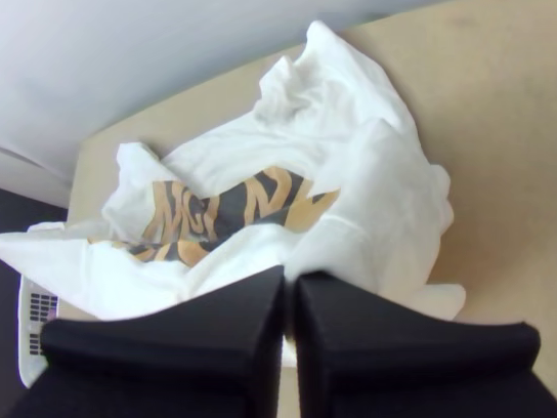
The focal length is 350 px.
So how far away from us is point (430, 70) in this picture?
approximately 34.7 cm
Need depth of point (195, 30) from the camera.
approximately 48.7 cm
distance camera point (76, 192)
approximately 77.8 cm
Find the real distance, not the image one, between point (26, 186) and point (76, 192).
approximately 83.7 cm
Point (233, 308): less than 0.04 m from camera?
no
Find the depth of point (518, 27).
approximately 29.0 cm
